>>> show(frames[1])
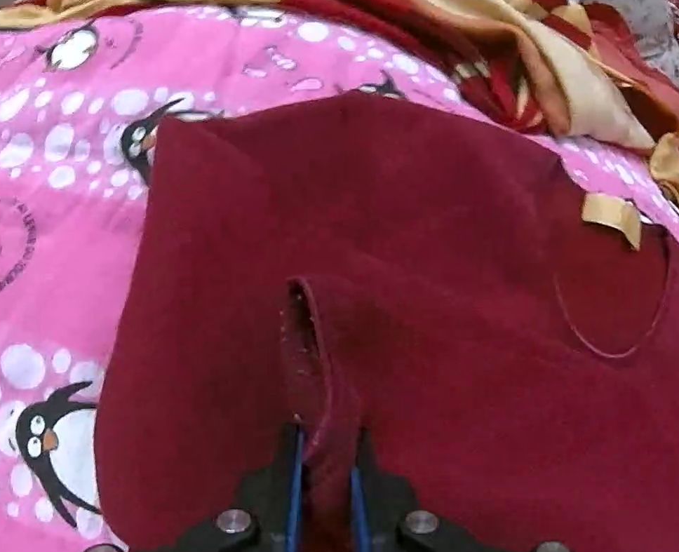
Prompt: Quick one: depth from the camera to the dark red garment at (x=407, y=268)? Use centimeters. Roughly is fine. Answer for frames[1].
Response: The estimated depth of the dark red garment at (x=407, y=268) from the camera is 18 centimeters.

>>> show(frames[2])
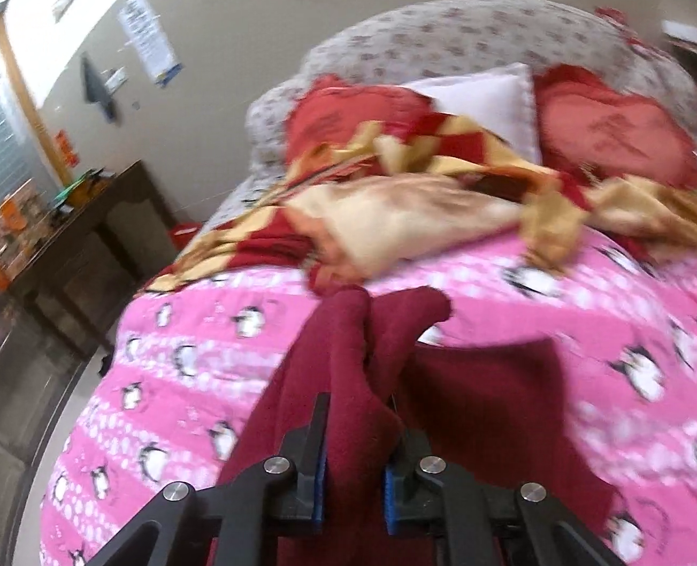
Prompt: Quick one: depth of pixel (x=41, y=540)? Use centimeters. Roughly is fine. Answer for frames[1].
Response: Measured from the camera, pixel (x=41, y=540) is 10 centimeters away.

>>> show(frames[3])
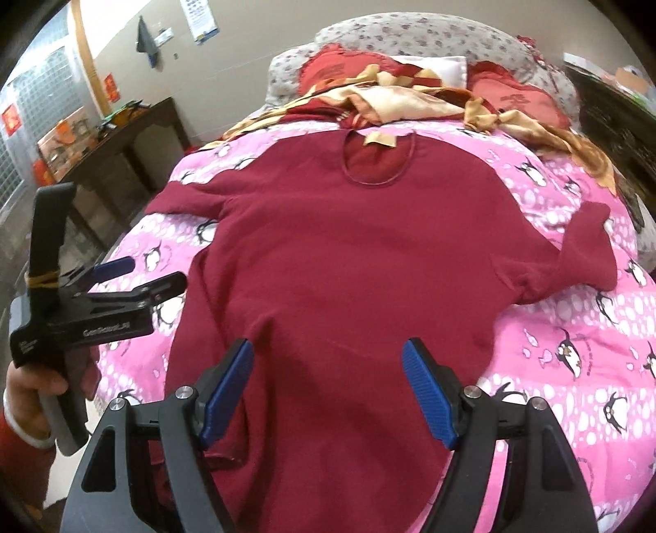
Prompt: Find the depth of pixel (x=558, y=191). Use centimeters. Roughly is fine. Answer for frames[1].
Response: Pixel (x=558, y=191) sits 21 centimeters from the camera.

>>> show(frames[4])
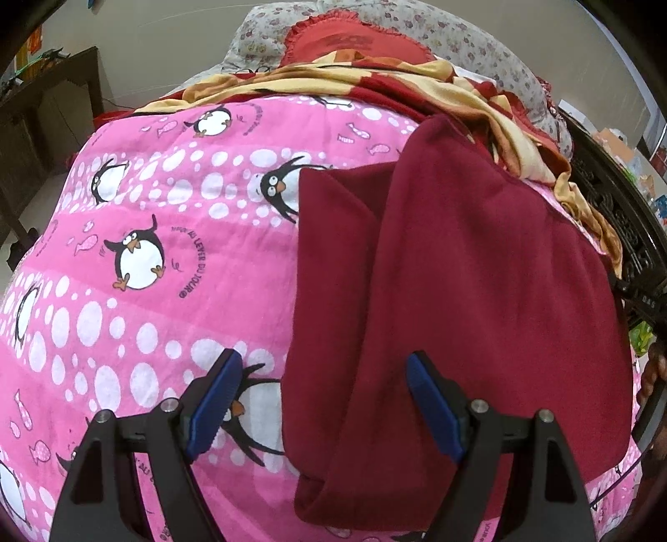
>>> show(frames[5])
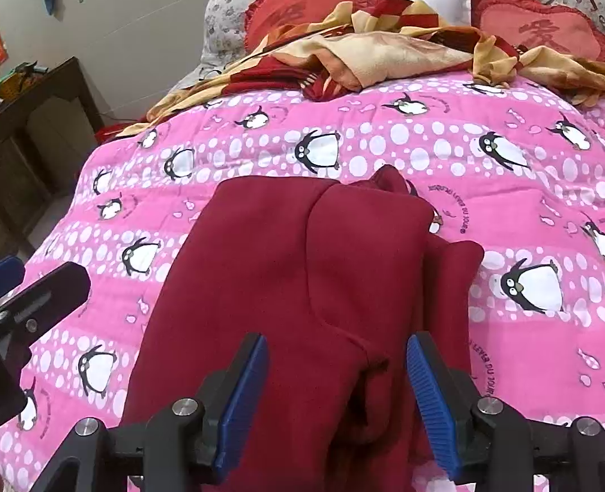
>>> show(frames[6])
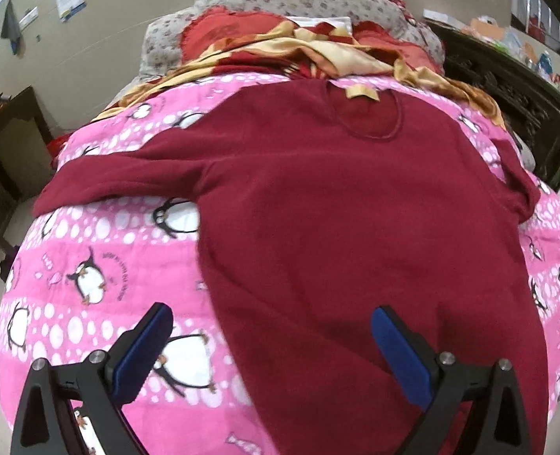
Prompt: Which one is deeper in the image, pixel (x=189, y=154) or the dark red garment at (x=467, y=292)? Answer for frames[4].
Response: Between the dark red garment at (x=467, y=292) and pixel (x=189, y=154), the object deeper in the scene is pixel (x=189, y=154).

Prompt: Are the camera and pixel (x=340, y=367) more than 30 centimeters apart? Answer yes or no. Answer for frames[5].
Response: No.

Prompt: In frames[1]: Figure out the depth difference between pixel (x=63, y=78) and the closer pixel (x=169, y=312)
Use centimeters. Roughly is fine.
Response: Pixel (x=63, y=78) is more remote from the camera than pixel (x=169, y=312) by 5 centimeters.

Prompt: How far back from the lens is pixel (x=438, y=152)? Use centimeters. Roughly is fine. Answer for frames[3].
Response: From where the picture was taken, pixel (x=438, y=152) is about 28 centimeters away.

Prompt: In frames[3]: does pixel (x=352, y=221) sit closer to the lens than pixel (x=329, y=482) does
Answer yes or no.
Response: No.

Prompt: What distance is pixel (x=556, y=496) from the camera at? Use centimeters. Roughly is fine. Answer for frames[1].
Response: The scene depth at pixel (x=556, y=496) is 14 centimeters.

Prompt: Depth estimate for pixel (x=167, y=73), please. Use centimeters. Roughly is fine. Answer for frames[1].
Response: Pixel (x=167, y=73) is at a depth of 19 centimeters.

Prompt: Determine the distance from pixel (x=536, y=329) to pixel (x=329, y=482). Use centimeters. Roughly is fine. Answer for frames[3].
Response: The direct distance between pixel (x=536, y=329) and pixel (x=329, y=482) works out to 23 centimeters.

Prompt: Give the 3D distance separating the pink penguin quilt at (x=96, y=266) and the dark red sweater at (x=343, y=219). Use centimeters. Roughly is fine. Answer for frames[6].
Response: As the crow flies, the pink penguin quilt at (x=96, y=266) to the dark red sweater at (x=343, y=219) is 23 centimeters.

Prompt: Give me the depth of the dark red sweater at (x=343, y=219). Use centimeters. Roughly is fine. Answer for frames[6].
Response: The depth of the dark red sweater at (x=343, y=219) is 20 centimeters.

